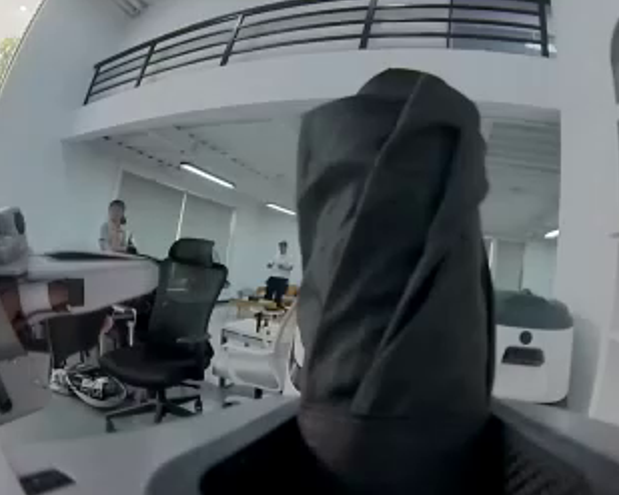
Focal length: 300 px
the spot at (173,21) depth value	3.59 m
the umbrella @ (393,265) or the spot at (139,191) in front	the umbrella @ (393,265)
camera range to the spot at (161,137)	4.18 m
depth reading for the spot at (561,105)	1.47 m
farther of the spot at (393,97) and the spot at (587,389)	the spot at (587,389)
